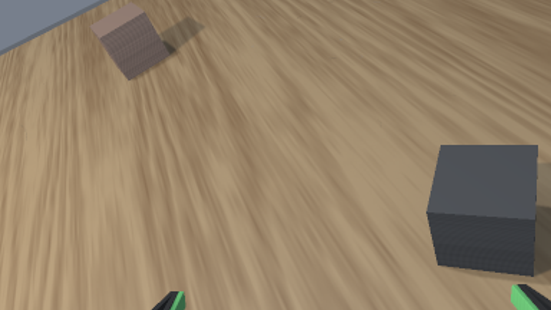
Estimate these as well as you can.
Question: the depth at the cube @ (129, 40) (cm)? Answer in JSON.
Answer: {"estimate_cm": 43.6}

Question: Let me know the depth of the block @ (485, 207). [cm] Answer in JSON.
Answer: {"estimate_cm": 16.8}

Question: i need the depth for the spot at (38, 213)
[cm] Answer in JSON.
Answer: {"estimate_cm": 34.1}

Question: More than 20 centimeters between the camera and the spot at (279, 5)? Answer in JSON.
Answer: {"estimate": true}

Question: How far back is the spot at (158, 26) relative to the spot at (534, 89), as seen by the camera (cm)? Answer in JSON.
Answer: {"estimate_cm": 27.5}

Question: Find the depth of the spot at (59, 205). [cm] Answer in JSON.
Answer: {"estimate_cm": 33.8}

